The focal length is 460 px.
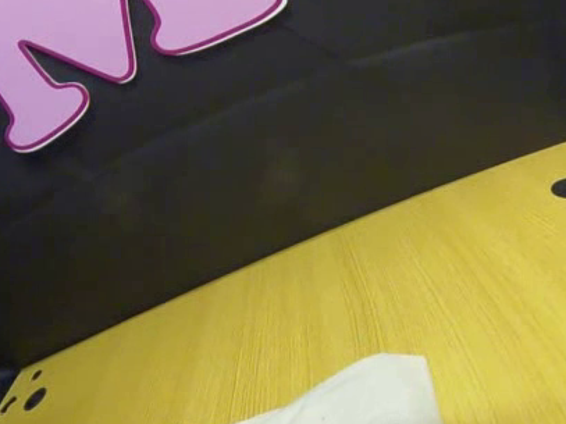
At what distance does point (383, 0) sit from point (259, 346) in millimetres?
464

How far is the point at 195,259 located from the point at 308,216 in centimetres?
16.6

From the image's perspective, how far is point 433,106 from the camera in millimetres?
522

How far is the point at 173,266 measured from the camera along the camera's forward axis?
0.60m

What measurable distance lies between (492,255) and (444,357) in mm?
150

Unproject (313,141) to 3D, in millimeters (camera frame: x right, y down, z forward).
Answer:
(37, -98, 531)

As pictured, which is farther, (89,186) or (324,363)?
(89,186)

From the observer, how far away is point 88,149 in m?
0.50

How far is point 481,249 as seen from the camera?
0.43m

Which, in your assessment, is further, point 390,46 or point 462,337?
point 390,46

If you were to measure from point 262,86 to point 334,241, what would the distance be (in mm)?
252

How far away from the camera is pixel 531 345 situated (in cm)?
28.3

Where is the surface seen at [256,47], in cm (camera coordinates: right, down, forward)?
(-2.5, -20.9, 46.5)

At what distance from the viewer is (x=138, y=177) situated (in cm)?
52.5

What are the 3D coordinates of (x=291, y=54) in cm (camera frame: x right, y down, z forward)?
(1.1, -20.2, 47.3)

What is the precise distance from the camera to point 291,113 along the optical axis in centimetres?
51.0

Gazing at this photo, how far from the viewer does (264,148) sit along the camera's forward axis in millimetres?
528

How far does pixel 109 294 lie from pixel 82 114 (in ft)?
0.98

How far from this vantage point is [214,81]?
0.48 meters

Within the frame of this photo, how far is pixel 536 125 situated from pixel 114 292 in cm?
65.6
